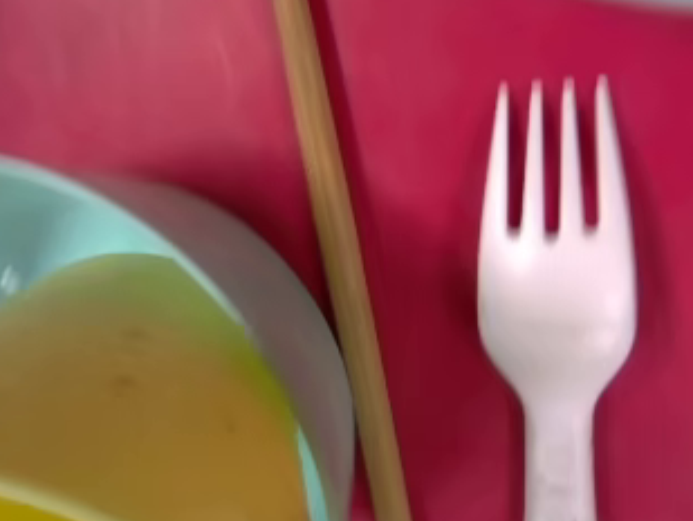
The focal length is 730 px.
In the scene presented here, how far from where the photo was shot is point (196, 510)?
66 millimetres

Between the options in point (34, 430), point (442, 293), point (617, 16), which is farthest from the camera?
point (442, 293)

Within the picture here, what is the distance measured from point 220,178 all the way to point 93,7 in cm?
4.2

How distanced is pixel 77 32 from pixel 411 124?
7.2cm

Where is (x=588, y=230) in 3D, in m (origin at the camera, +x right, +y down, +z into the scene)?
(0.040, -0.005, 0.123)

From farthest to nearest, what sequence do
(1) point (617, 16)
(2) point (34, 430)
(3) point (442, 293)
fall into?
(3) point (442, 293), (1) point (617, 16), (2) point (34, 430)

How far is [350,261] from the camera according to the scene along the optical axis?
14.0 centimetres

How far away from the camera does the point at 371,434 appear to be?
0.148 meters

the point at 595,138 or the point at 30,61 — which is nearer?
the point at 595,138

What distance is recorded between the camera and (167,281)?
0.119 meters

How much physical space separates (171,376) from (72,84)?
9.1 centimetres

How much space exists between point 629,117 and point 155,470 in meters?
0.095

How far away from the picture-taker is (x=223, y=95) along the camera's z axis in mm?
142

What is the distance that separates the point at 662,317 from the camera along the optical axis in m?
0.130

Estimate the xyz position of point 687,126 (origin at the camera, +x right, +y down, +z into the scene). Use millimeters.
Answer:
(55, -21, 121)

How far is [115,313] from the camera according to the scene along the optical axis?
0.097 m

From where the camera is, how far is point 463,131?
0.131 m

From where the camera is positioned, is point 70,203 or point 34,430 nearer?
point 34,430

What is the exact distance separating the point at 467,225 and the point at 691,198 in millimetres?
37

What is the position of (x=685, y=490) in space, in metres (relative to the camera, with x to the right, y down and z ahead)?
(0.063, 0.043, 0.137)

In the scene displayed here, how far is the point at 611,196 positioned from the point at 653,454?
0.051 meters

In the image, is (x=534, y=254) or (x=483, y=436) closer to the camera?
(x=534, y=254)

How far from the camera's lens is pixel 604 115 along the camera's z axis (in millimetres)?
121
